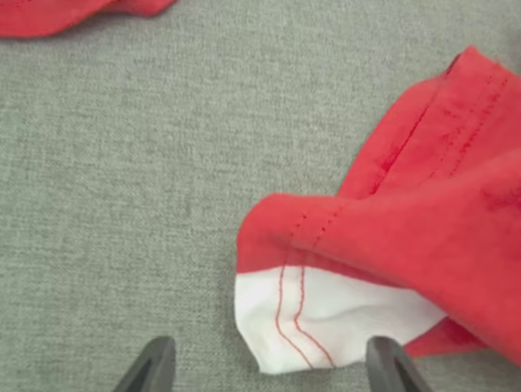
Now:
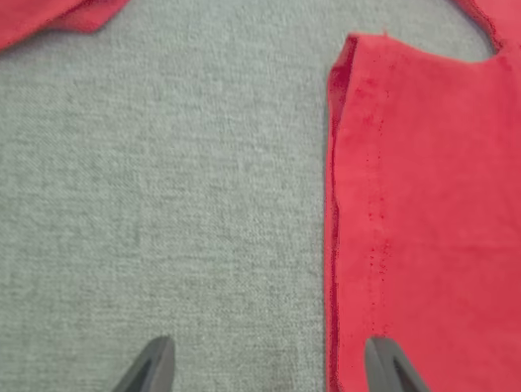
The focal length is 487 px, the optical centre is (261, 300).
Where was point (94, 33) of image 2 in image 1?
[155, 17]
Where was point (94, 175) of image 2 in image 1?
[148, 148]
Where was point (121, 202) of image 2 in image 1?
[173, 175]
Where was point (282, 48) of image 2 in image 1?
[340, 32]
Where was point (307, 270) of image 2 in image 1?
hidden
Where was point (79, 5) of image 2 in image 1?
out of view
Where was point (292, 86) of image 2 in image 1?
[350, 69]
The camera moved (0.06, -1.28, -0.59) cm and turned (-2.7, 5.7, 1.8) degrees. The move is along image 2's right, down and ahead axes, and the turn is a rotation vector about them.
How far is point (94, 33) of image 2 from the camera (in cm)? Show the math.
Match in image 1: (155, 17)
Lens distortion: small
Corrected for the turn = (155, 17) rotated by (2.7, -5.7, -1.8) degrees = (89, -19)
Shift in y = -19 - 33 = -52 px
Pixels from centre = -19 - 300 = -319 px
Depth = (focal length × move down - pixels from centre × move ahead) / shift = (487 × (-1.28) - (-319) × (-0.59)) / (-52) = (-623.36 - 188.21) / (-52) = -811.57 / (-52) = 15.6 cm
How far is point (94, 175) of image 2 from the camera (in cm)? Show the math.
Match in image 1: (148, 148)
Lens distortion: small
Corrected for the turn = (148, 148) rotated by (2.7, -5.7, -1.8) degrees = (88, 122)
Shift in y = 122 - 175 = -53 px
Pixels from centre = 122 - 300 = -178 px
Depth = (focal length × move down - pixels from centre × move ahead) / shift = (487 × (-1.28) - (-178) × (-0.59)) / (-53) = (-623.36 - 105.02) / (-53) = -728.38 / (-53) = 13.7 cm
